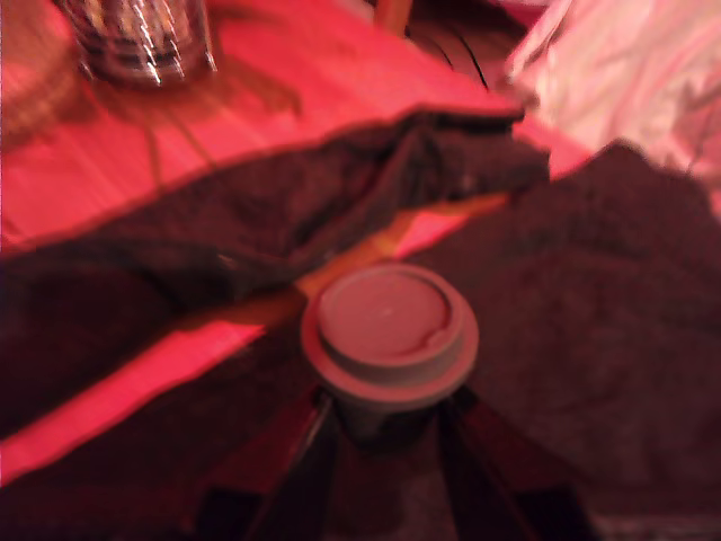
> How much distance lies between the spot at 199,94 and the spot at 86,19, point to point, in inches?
~3.1 in
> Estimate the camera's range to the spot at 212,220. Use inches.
Maybe 10.2 in.
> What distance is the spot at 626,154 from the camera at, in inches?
Roughly 12.6 in from the viewpoint.
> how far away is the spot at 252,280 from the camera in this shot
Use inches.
I'd estimate 8.9 in.
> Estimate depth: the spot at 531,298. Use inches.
Roughly 10.0 in.
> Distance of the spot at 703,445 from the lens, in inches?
About 8.3 in from the camera.
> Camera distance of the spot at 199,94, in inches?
The camera is 13.9 in from the spot at 199,94.
